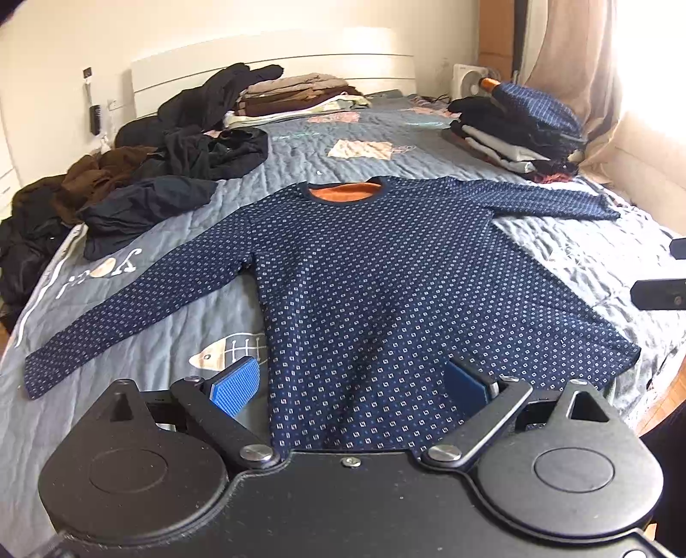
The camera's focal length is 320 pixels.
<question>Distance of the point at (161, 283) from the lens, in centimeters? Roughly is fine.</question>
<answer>43</answer>
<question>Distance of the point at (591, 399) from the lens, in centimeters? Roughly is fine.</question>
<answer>7</answer>
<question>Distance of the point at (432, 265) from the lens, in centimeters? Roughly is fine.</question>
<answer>46</answer>
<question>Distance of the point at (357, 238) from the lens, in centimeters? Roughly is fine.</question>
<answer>51</answer>
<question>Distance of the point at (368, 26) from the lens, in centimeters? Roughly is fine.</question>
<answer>150</answer>
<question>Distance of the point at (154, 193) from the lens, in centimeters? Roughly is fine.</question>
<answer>56</answer>
